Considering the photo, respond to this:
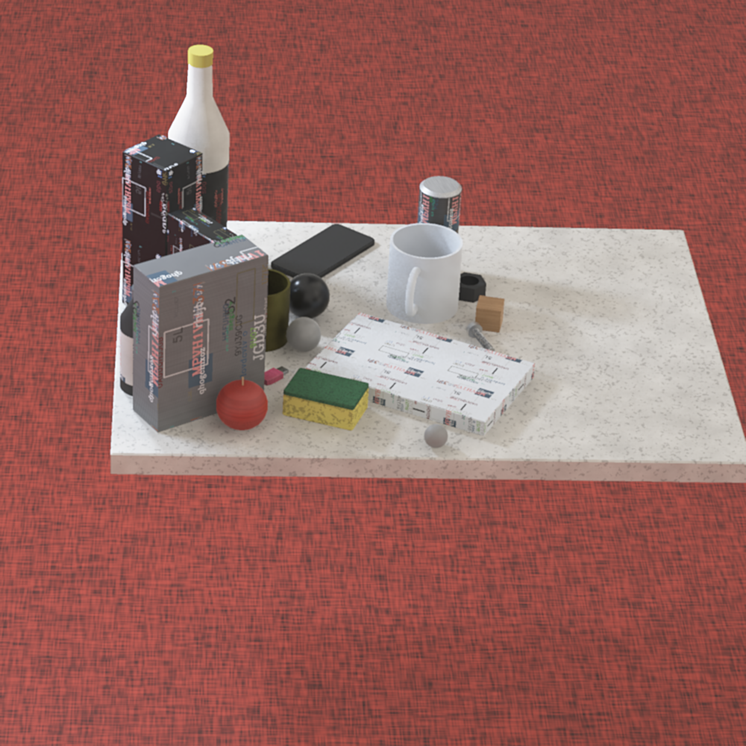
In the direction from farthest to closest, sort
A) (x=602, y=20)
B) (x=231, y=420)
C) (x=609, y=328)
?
(x=602, y=20) → (x=609, y=328) → (x=231, y=420)

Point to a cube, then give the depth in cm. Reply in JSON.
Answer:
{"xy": [490, 313], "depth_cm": 344.3}

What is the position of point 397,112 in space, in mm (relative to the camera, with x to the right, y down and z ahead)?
(48, -504, 5351)

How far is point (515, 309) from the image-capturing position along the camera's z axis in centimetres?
350.5

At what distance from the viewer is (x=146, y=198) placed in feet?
11.032

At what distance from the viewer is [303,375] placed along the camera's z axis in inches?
129.14

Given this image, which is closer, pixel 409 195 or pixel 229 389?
pixel 229 389

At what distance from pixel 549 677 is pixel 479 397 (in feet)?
2.376

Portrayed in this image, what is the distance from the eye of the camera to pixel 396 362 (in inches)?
131.61

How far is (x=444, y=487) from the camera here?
4.267 m

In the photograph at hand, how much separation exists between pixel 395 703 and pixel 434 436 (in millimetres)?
715

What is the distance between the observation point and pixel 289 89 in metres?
5.409

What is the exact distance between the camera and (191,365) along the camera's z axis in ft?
10.513

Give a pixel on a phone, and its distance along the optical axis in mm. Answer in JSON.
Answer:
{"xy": [323, 252], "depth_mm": 3588}

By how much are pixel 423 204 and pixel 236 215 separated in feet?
4.948

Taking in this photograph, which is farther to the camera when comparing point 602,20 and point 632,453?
point 602,20

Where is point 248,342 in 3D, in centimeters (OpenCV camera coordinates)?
(-14.6, -3.5, 324.0)

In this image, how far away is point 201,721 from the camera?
3758 millimetres

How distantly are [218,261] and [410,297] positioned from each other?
32.3 cm
